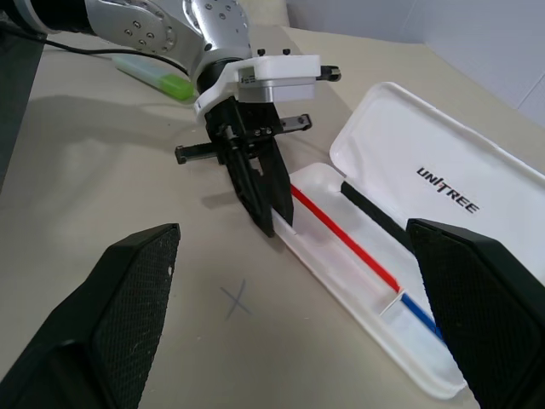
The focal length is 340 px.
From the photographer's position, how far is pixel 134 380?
0.068 metres

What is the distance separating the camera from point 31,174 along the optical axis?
0.245 metres

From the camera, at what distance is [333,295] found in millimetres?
230

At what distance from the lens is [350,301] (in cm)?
21.8

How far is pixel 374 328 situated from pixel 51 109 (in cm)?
32.1

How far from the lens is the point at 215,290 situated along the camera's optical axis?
0.216 m

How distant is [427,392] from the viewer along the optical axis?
19.7cm

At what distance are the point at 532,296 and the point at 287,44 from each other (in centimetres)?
52.2

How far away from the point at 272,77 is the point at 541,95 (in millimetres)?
598

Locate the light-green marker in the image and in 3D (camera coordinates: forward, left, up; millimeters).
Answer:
(157, 76), at (351, 118, 135)

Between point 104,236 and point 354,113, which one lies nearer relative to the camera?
point 104,236

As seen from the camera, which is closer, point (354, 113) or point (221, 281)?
point (221, 281)

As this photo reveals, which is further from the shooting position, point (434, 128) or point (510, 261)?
point (434, 128)

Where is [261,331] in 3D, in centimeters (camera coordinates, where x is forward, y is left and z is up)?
(20.4, 0.4, -7.8)

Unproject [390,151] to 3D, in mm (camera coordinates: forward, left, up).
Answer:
(275, -100, 43)

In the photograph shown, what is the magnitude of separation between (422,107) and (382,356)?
18.5 centimetres

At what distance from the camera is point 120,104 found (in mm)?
324

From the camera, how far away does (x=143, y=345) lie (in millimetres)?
74
